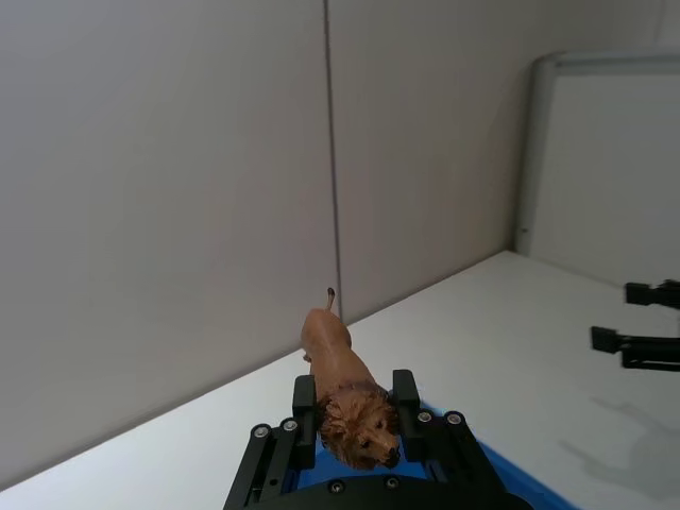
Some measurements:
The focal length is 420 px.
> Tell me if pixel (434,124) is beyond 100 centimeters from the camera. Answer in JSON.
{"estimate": false}
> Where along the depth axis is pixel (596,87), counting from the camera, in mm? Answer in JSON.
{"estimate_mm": 637}
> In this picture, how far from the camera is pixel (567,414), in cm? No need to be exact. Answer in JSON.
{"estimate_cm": 44}
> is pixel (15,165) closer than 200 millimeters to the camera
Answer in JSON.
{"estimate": false}
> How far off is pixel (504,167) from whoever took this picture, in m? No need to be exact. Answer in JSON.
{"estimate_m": 0.75}
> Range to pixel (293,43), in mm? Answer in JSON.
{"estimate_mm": 440}
